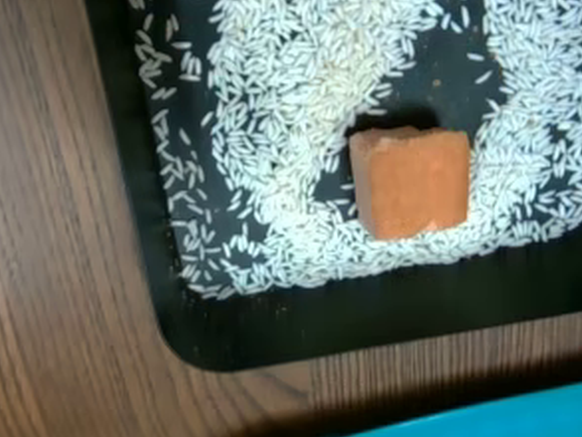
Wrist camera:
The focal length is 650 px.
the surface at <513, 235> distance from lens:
10.9 inches
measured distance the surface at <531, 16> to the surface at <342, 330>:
5.2 inches
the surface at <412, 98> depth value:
9.8 inches
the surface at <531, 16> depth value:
9.7 inches
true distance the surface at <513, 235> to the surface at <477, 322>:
1.5 inches
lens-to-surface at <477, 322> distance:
10.8 inches
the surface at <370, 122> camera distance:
9.8 inches
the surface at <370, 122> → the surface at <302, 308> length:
3.1 inches
